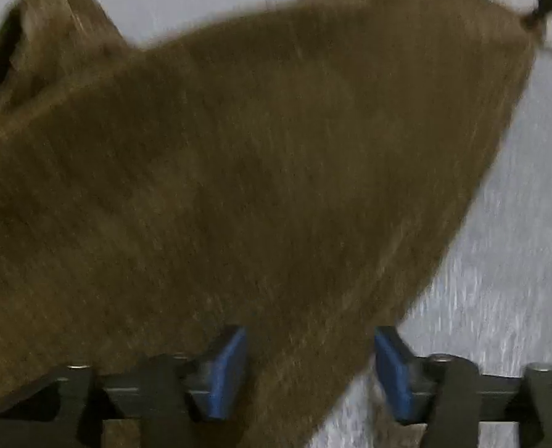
Could you figure out which of pixel (404, 376) and pixel (493, 98) is farther away?
Options: pixel (493, 98) | pixel (404, 376)
pixel (493, 98)
What's the length of the vector from pixel (404, 376) to pixel (460, 268)?
Options: 14.1 centimeters | 7.6 centimeters
14.1 centimeters
What is the distance between the camera and pixel (460, 268)?
Options: 22.7 centimeters | 12.6 centimeters
22.7 centimeters
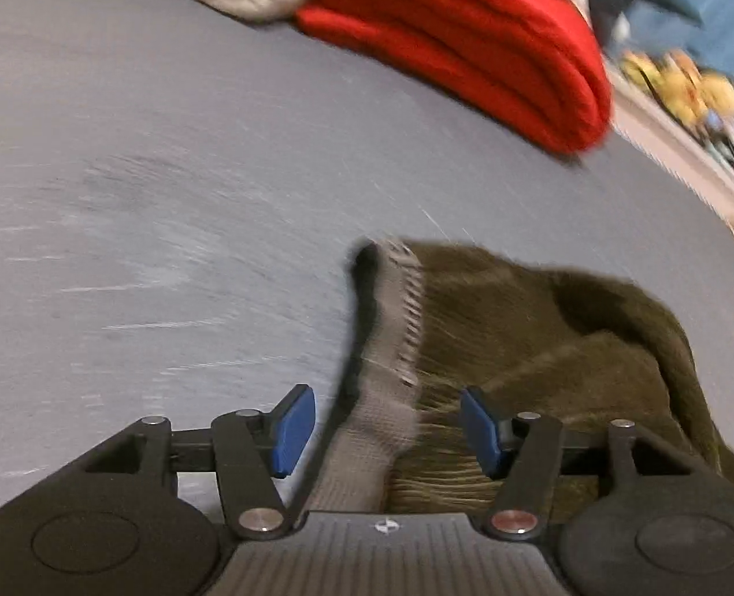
Could you figure out which of pixel (277, 328) and pixel (77, 100) is farther away?
Options: pixel (277, 328) | pixel (77, 100)
pixel (77, 100)
What's the length of the vector from pixel (77, 100) to pixel (277, 328)?
Options: 181.5 centimeters | 37.7 centimeters | 63.7 centimeters | 107.5 centimeters
37.7 centimeters
What is the distance between the camera and pixel (470, 589)?
Options: 2.6 centimeters | 4.8 centimeters | 1.4 centimeters
4.8 centimeters
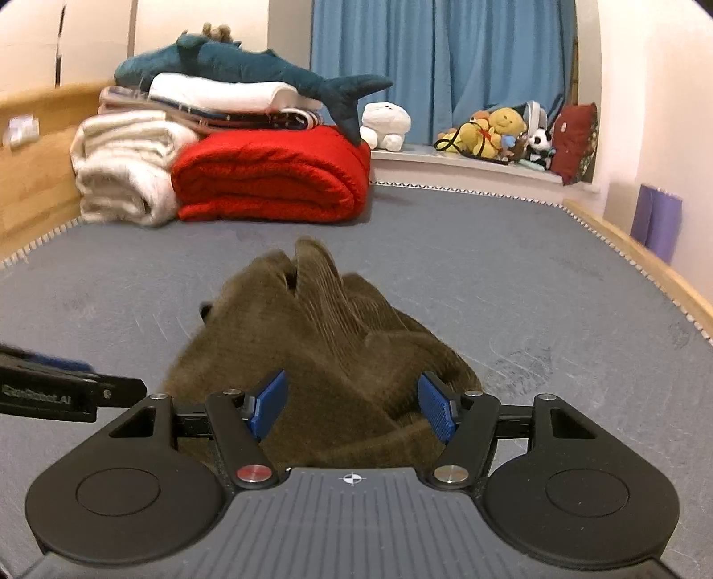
Could you figure out which of pixel (392, 51) and pixel (391, 273) is farther away?
Options: pixel (391, 273) | pixel (392, 51)
pixel (392, 51)
What's the length of the vector from pixel (217, 182) to pixel (521, 95)?
Options: 192.0 centimeters | 333.8 centimeters
192.0 centimeters
What is the distance between the camera and pixel (217, 182)?
Options: 86.4 centimeters | 21.7 centimeters | 34.4 centimeters | 54.5 centimeters
86.4 centimeters
